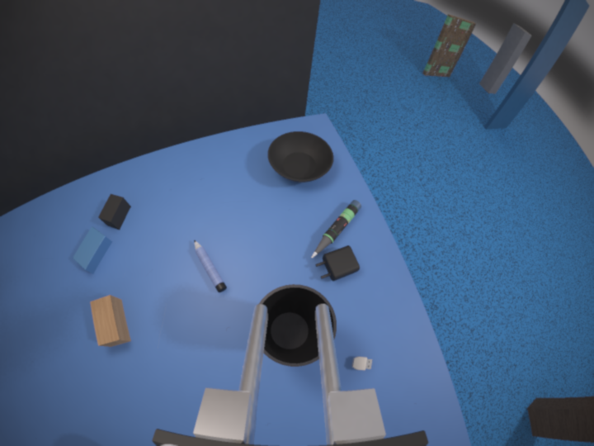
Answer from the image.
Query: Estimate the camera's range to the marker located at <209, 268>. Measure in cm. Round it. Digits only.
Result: 35
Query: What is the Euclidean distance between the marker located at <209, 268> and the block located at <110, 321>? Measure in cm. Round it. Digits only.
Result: 17
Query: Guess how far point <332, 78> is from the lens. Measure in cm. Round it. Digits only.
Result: 179
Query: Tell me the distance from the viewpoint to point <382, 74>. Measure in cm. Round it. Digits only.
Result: 189
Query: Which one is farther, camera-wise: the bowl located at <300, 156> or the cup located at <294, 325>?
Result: bowl
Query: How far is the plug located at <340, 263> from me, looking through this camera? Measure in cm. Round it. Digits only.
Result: 36
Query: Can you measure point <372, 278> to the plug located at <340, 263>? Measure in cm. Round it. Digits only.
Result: 6
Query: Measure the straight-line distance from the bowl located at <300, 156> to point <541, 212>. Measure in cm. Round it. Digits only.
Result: 210
